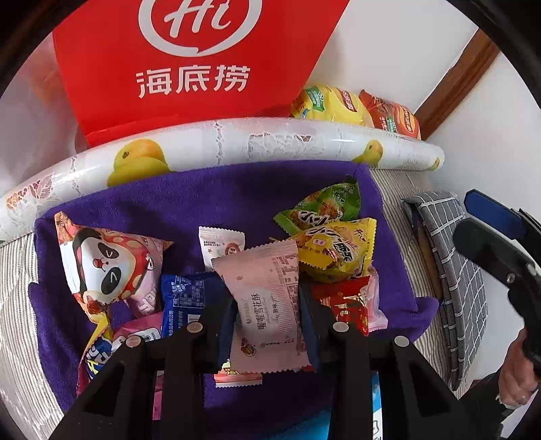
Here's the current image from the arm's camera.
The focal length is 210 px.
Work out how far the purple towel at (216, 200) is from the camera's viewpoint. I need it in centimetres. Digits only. 17
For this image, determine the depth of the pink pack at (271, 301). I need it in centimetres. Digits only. 11
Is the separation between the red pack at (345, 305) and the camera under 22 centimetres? Yes
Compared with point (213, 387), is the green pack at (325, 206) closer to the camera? No
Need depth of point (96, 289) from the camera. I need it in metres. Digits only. 0.08
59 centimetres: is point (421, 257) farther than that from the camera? No
